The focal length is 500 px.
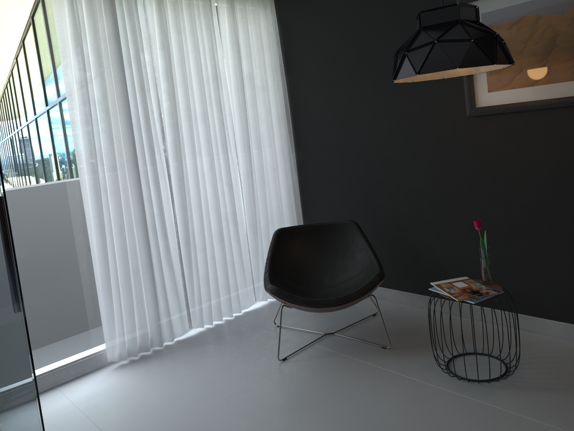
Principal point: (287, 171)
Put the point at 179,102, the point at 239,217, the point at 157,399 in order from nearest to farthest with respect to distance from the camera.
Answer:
the point at 157,399, the point at 179,102, the point at 239,217

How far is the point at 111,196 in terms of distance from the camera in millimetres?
3236

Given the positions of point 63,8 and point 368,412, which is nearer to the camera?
point 368,412

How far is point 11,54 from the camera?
2944 millimetres

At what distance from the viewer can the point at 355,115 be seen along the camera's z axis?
148 inches

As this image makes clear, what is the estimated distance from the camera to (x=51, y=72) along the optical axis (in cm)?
309

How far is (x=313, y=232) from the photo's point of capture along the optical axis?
3.61 m

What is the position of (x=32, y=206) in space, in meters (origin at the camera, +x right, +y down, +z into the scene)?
(-1.54, 0.22, 3.01)

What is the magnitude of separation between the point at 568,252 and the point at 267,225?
216 cm

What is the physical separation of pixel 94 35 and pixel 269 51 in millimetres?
1474

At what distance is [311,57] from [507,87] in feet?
5.28

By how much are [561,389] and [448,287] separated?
2.23 ft

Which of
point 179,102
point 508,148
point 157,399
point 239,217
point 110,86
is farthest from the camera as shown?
point 239,217

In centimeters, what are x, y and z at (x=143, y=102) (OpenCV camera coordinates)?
(-97, -46, 335)

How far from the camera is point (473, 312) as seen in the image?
326 cm

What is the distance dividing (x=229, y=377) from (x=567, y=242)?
207cm

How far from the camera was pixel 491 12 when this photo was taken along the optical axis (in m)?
2.89

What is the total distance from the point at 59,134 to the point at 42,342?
4.20 feet

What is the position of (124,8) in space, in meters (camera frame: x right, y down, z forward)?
(-1.09, -1.09, 3.31)

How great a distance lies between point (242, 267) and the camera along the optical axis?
12.7 feet

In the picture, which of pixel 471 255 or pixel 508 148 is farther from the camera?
pixel 471 255

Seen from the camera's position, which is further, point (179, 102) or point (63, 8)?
point (179, 102)

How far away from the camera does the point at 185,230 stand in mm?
3545
